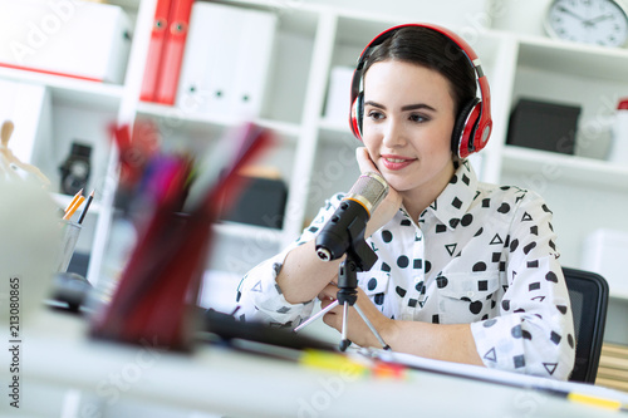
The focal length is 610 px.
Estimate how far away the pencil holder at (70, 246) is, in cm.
96.5
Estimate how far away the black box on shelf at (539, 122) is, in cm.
229.9
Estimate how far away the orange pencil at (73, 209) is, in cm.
103.1
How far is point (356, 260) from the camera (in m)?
0.833
